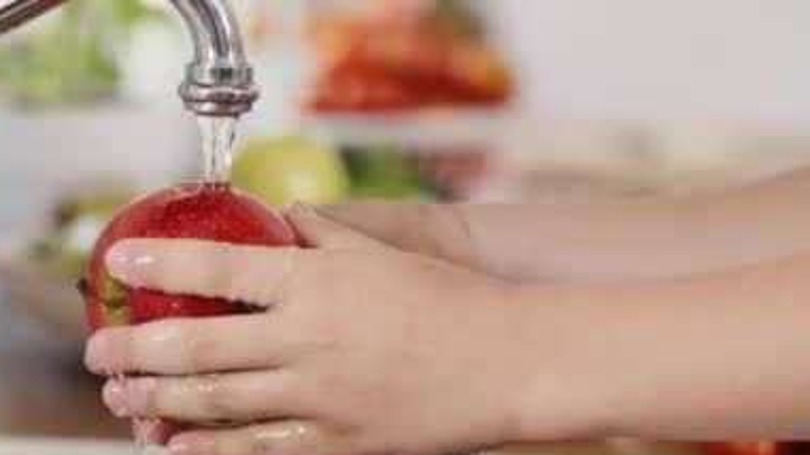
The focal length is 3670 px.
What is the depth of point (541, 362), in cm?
131.5
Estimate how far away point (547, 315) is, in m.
1.320
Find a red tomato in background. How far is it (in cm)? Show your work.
Pixel: (745, 451)
Edges: (702, 451), (785, 451)
Apparent size = 785 - 702 = 83 px
True size ≈ 4.3 cm
Depth = focal length * true size / apparent size = 3670 * 4.3 / 83 = 190.1 cm
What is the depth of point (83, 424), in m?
2.041
